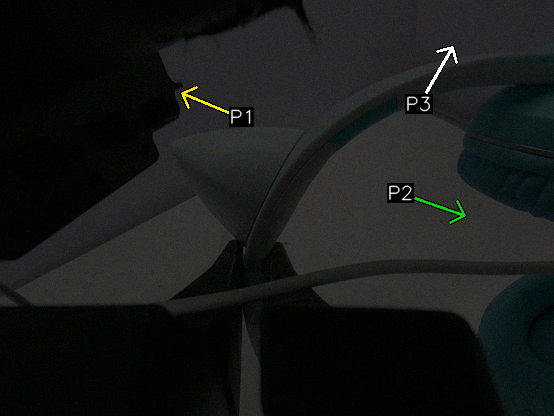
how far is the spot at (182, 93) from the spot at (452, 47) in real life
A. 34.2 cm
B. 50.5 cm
B.
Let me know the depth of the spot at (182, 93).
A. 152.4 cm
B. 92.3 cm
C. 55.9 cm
C.
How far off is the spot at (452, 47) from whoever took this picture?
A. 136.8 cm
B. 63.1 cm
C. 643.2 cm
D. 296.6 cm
B.
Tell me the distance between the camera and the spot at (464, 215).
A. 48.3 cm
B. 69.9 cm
A.
